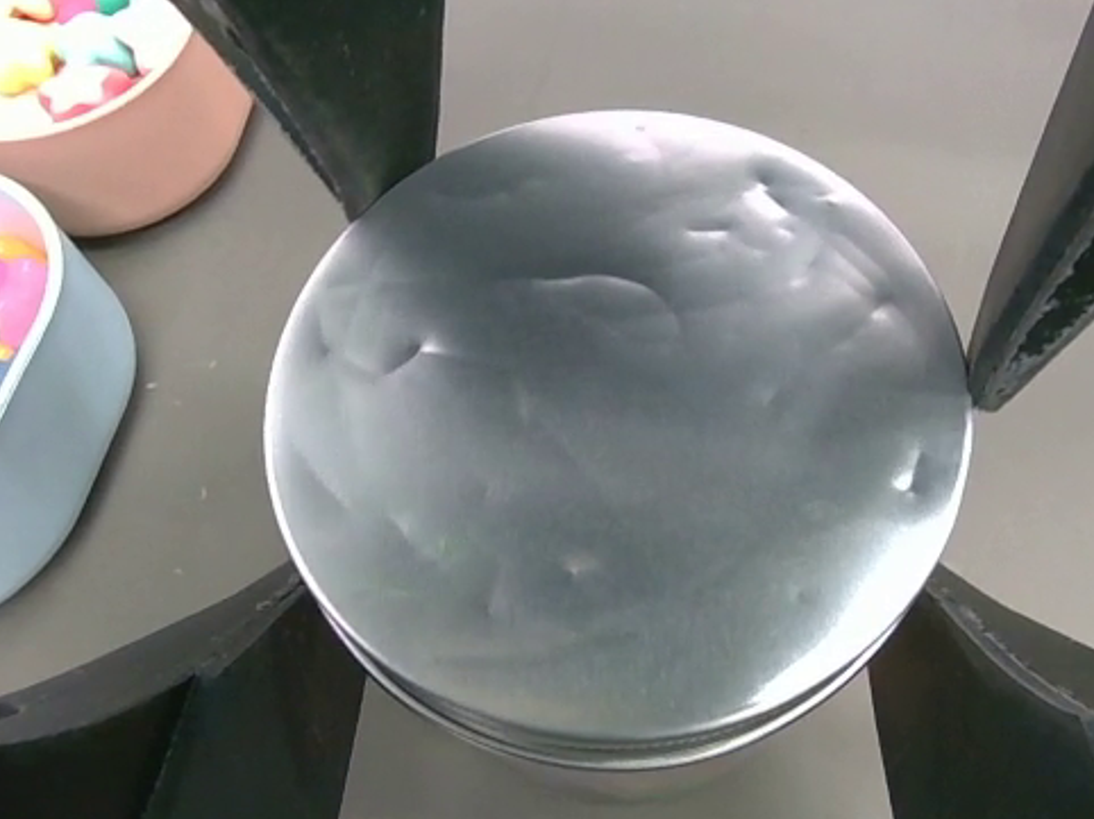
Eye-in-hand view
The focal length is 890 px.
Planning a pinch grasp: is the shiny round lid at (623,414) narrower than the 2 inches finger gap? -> No.
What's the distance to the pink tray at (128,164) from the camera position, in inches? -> 8.6 inches.
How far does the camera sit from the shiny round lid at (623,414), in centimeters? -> 10.1 centimeters.
